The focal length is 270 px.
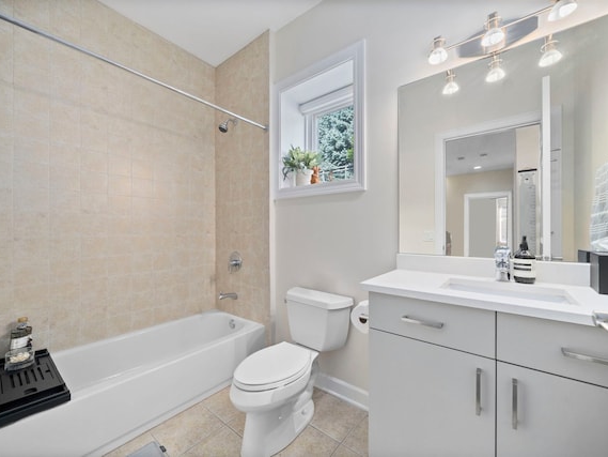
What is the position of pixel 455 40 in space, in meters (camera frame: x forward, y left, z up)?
(1.32, -0.76, 0.94)

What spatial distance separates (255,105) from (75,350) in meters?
2.12

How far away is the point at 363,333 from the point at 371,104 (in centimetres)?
135

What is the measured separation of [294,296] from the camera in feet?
5.71

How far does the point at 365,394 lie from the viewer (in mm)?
1635

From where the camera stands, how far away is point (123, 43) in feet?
6.65

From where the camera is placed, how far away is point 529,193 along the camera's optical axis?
114 cm

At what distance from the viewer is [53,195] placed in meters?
1.72

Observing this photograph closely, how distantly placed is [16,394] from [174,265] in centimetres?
115

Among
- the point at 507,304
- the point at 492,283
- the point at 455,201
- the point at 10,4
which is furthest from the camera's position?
the point at 10,4

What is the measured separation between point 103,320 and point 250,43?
239cm

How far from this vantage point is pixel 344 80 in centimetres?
192

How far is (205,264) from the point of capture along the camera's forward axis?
8.22 ft

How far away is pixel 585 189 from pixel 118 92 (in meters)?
2.76

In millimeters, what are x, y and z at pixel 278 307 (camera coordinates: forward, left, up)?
(2116, 197, -620)

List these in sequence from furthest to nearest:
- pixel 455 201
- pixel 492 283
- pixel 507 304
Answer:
pixel 455 201
pixel 492 283
pixel 507 304

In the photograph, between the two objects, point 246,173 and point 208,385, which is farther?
point 246,173

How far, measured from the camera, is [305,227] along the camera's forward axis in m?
1.92

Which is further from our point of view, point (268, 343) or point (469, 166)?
point (268, 343)

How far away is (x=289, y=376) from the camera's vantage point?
1.32 metres

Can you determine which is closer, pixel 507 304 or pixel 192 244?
pixel 507 304

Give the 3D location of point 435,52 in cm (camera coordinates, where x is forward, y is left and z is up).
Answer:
(133, -66, 88)

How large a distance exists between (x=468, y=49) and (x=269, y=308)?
6.59 feet
